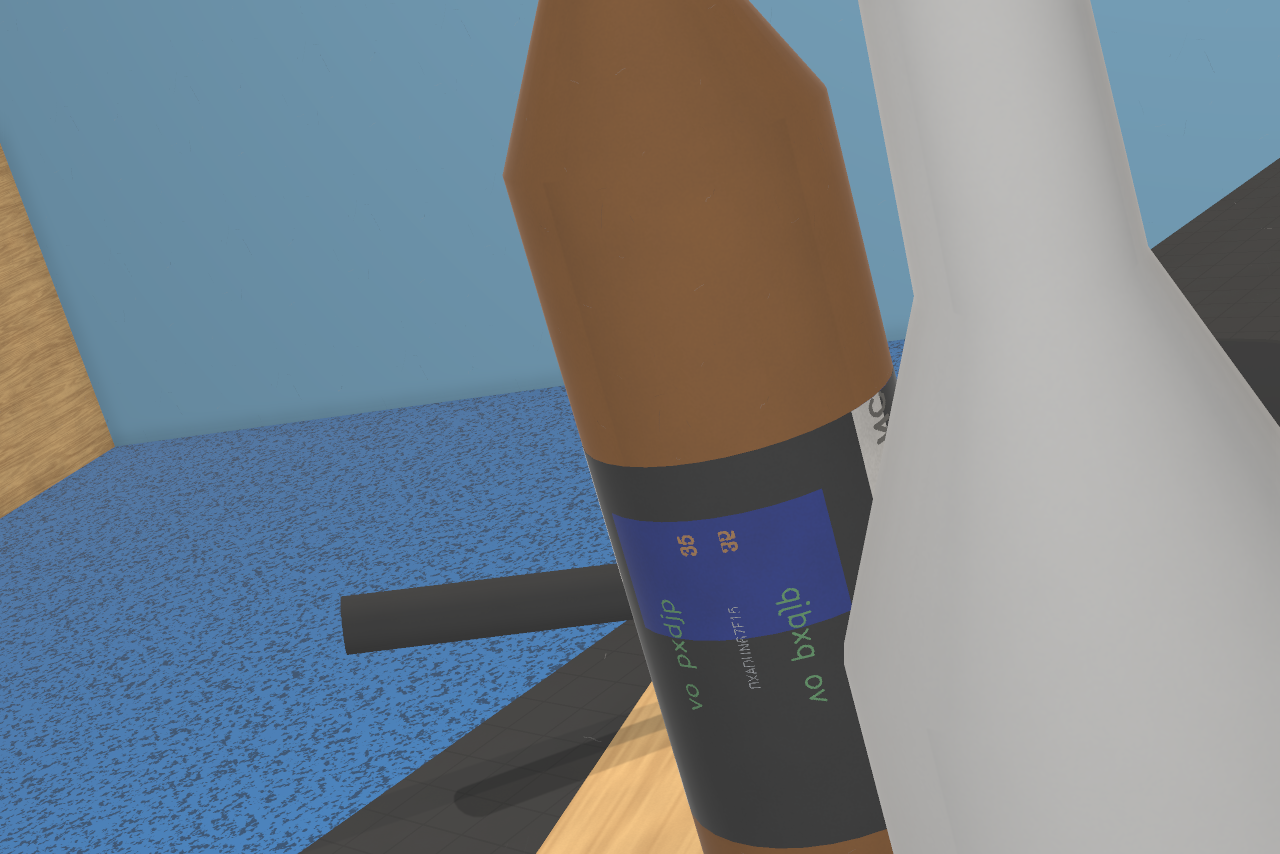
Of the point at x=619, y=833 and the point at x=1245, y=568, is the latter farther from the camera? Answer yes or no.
No

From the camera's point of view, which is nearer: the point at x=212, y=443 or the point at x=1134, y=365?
The point at x=1134, y=365

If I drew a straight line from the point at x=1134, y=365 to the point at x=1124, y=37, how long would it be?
About 2.813 metres

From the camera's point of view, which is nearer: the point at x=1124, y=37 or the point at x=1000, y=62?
The point at x=1000, y=62

